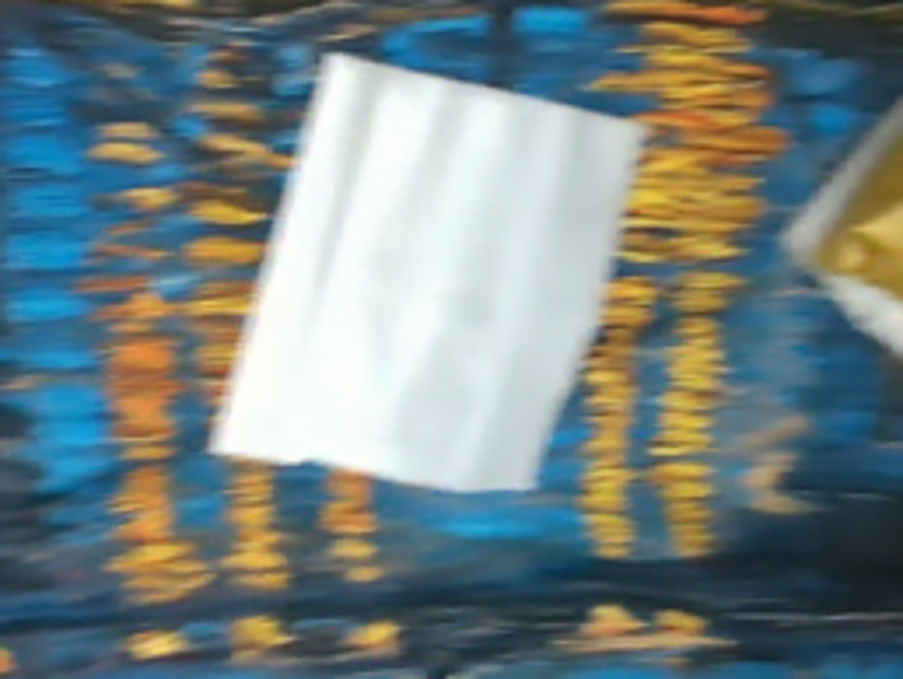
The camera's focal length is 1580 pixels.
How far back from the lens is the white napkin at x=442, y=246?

50.2 centimetres or so.

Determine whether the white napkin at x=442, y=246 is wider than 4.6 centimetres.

Yes.

